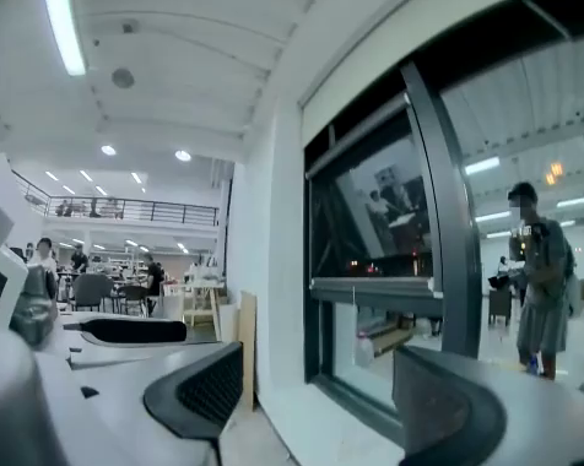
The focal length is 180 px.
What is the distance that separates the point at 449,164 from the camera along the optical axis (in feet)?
1.47

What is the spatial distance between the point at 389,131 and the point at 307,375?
151.4cm

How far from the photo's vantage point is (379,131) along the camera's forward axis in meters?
0.79

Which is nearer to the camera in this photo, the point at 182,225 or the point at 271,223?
the point at 271,223

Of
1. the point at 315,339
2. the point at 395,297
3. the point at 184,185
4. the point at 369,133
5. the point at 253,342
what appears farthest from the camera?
the point at 184,185

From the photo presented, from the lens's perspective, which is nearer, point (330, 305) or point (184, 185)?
point (330, 305)

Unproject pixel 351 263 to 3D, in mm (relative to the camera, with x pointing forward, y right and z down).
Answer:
(902, 304, 151)

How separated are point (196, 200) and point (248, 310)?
6.65 metres

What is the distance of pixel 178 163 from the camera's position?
595.0cm

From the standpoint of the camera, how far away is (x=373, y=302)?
69.3 cm

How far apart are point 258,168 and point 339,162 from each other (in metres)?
0.83

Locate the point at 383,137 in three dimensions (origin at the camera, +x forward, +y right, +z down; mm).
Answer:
(773, 416, -463)

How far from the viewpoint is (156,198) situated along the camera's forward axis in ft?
20.76

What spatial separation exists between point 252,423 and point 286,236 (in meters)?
1.46

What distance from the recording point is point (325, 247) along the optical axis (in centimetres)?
112.6

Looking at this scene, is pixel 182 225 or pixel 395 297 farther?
pixel 182 225

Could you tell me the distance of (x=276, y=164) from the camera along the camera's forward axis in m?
1.27

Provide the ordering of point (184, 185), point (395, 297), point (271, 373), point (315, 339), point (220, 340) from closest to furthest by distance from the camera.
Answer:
point (395, 297)
point (271, 373)
point (315, 339)
point (220, 340)
point (184, 185)

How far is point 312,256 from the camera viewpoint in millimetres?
1187

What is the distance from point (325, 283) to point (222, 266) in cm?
582.1

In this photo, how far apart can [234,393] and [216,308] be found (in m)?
2.29

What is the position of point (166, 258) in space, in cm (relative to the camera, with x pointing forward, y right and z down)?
(688.4, -515.9, 89.6)

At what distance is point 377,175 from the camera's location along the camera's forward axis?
804 millimetres
